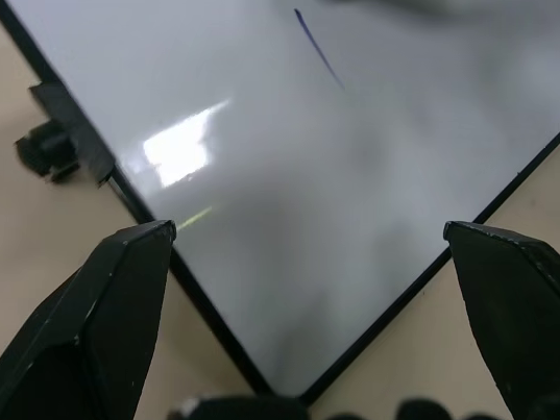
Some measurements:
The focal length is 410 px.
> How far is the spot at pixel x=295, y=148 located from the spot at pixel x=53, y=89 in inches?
3.3
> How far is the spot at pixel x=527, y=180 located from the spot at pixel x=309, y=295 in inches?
5.2
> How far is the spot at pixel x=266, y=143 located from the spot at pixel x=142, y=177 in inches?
1.8
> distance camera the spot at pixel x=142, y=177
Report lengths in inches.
5.2
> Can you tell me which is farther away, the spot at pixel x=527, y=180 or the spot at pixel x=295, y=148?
spot at pixel x=527, y=180
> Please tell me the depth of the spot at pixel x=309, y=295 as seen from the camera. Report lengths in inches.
5.8
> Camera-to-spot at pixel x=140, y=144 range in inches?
5.2
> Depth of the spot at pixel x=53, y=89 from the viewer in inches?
4.9
